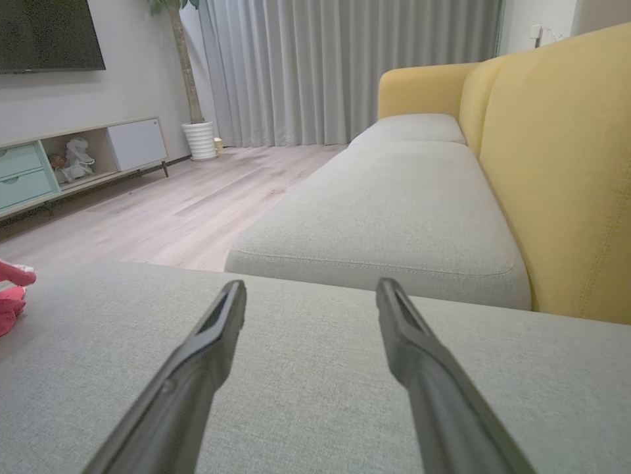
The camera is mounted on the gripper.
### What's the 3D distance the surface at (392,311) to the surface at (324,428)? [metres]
approx 0.18 m

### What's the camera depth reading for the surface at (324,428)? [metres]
Maybe 0.23 m.

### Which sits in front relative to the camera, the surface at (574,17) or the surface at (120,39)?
The surface at (574,17).

